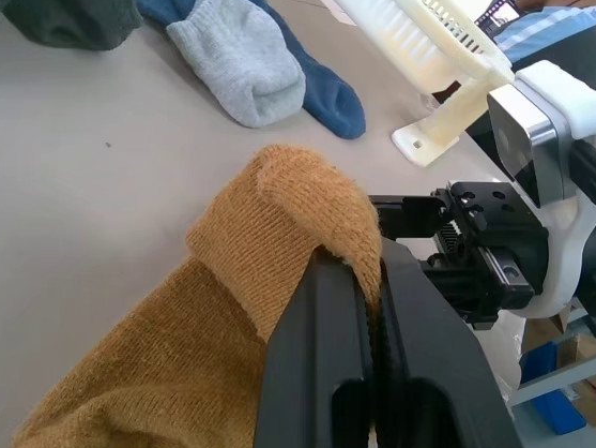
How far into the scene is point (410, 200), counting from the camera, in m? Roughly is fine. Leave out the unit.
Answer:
0.21
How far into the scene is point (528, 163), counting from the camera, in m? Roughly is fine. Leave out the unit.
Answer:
0.15
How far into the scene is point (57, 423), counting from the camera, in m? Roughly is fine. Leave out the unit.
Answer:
0.11
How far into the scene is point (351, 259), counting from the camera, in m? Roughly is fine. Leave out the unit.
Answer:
0.08
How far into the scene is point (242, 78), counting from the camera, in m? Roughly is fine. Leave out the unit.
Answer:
0.25
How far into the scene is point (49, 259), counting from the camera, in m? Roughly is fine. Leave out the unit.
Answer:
0.14
